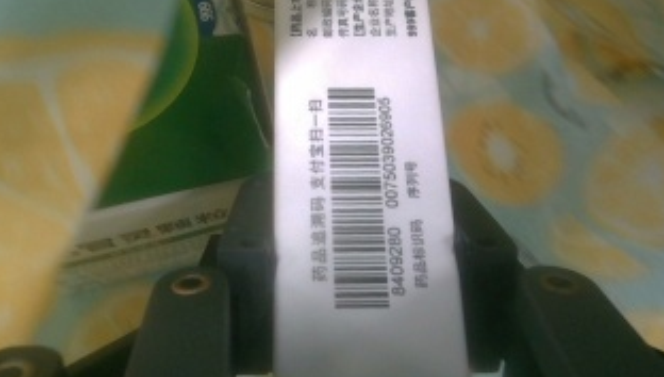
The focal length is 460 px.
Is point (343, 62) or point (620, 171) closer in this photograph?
point (343, 62)

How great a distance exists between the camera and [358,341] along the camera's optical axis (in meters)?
0.06

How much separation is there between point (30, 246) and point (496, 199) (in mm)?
180

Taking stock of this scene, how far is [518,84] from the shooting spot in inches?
8.38

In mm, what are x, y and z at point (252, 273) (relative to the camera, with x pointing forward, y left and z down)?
(68, 12, 13)

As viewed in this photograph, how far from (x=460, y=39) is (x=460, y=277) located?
174 millimetres

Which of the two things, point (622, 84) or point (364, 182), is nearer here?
point (364, 182)

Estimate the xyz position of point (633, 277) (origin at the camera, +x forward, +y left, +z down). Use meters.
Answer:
(0.181, -0.114, 0.034)

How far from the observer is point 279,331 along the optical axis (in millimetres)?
64

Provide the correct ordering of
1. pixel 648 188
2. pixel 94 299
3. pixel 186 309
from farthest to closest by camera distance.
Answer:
1. pixel 648 188
2. pixel 94 299
3. pixel 186 309

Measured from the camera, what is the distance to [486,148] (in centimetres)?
20.0

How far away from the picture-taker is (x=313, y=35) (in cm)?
7.9

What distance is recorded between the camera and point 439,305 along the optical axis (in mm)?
66

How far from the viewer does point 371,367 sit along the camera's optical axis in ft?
0.21

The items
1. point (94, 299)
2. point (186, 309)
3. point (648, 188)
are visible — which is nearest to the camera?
point (186, 309)

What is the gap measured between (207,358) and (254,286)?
0.053 feet

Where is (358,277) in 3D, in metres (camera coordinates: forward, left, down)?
(0.066, -0.004, 0.013)

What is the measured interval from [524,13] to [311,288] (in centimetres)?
21.2

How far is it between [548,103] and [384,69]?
16.1cm

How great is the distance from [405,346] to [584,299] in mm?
26

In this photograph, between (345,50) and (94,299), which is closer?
(345,50)

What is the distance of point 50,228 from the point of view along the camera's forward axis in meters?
0.16

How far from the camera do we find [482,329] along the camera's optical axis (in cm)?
7.4
